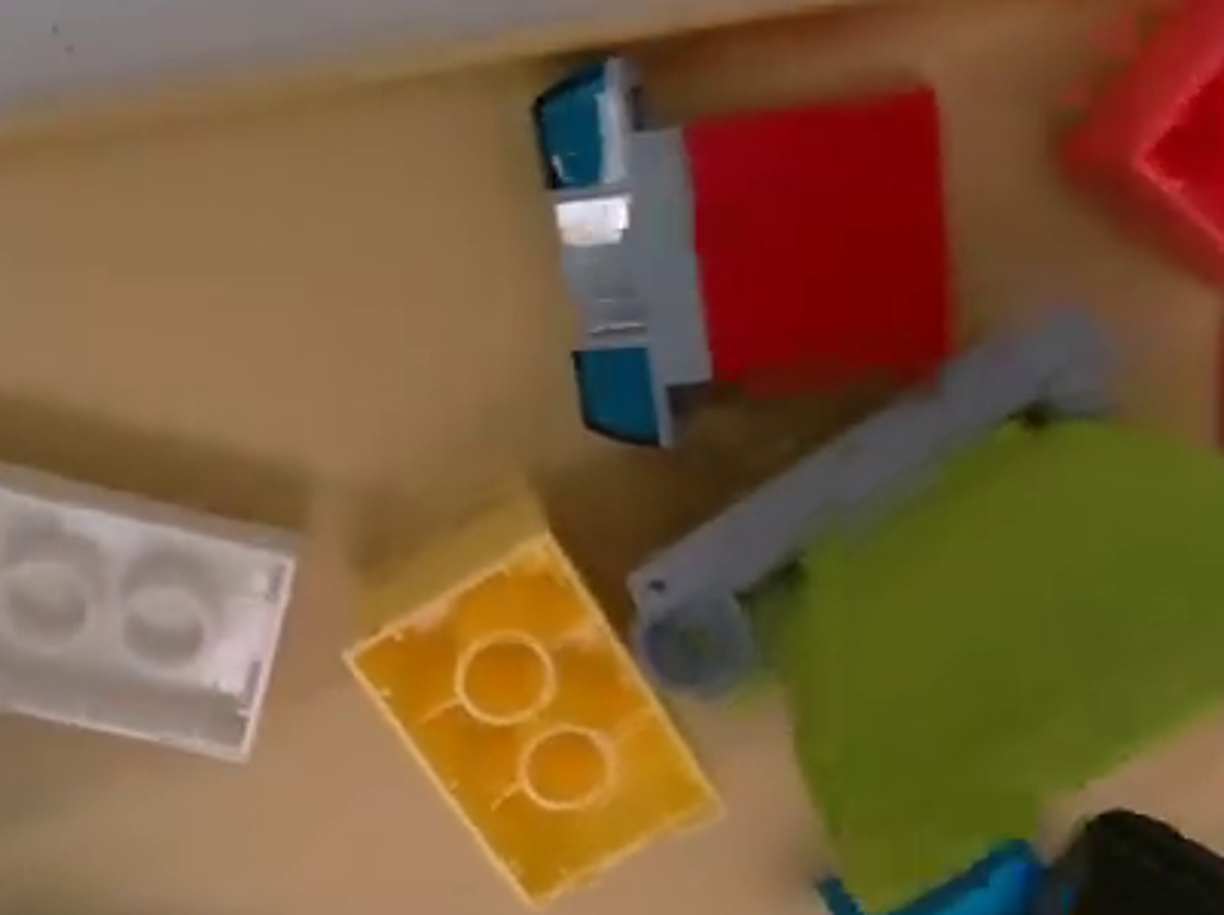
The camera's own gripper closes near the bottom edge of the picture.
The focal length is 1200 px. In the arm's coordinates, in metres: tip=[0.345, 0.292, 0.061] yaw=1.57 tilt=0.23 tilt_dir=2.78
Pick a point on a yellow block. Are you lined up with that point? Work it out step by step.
Yellow block: pixel (538, 727)
Going straight down, the gripper lands at: (489, 596)
Offset right in the image ≈ 0.006 m
Offset up in the image ≈ -0.020 m
Image right, in the arm's axes = (cos(yaw), sin(yaw)) = (cos(1.57), sin(1.57)) = (0.001, 1.000)
Image up, in the arm's axes = (-sin(yaw), cos(yaw)) = (-1.000, 0.001)
Move = offset right * image right + offset up * image up = 0.006 * (0.001, 1.000) + (-0.020) * (-1.000, 0.001) = (0.020, 0.006) m
Goal = tip + move = (0.345, 0.292) + (0.020, 0.006) = (0.365, 0.298) m
Distance to move = sqrt(0.020^2 + 0.006^2) = 0.021 m
Lined up (within 0.02 m)? 0.021 >= 0.02, so no
